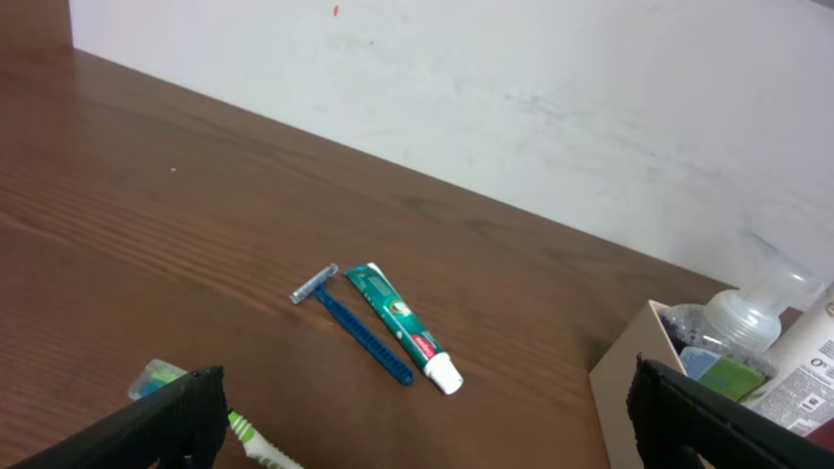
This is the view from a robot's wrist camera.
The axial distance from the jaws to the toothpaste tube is 194 mm.
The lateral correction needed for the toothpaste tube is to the left.
